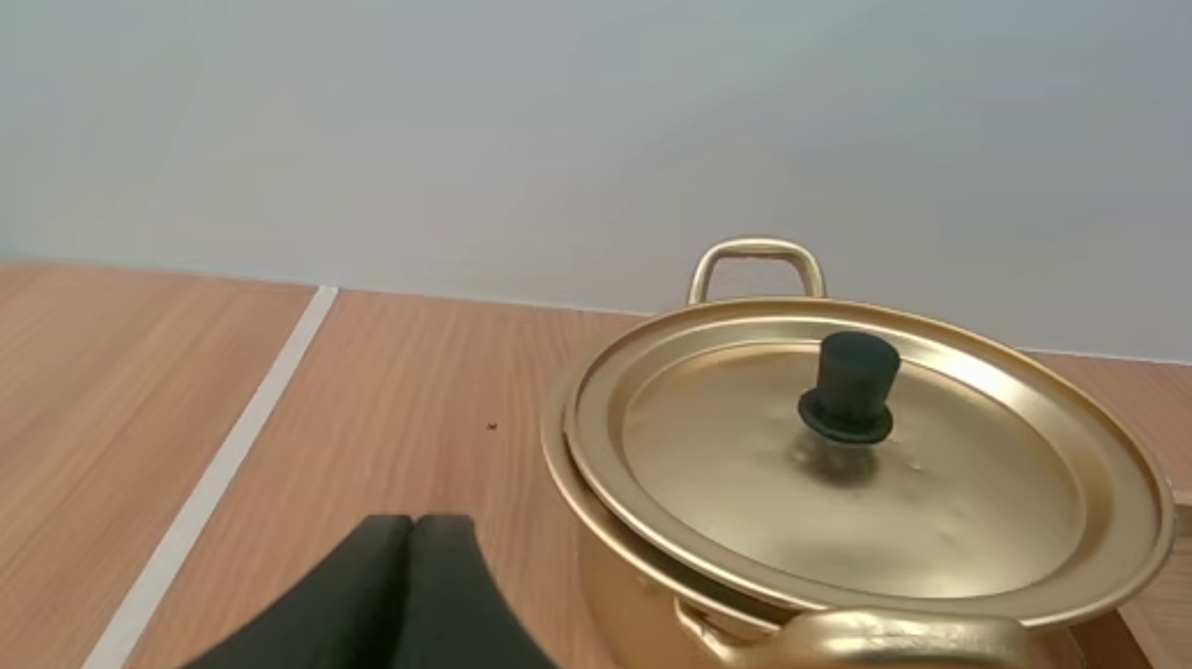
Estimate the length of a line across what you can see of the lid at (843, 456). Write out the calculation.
True size ≈ 16.8 cm
Opposite edges: (612, 343), (1127, 595)
Size in pixels = √((1127 - 612)² + (595 - 343)²) = 573 px
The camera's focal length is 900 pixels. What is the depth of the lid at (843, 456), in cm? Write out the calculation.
Depth = focal length × true size / size in pixels = 900 × 16.8 / 573 = 26.4 cm
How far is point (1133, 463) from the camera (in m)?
0.260
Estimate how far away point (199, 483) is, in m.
0.353
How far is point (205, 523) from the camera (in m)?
0.335
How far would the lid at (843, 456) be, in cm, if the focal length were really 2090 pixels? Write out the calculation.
Depth = focal length × true size / size in pixels = 2090 × 16.8 / 573 = 61.3 cm
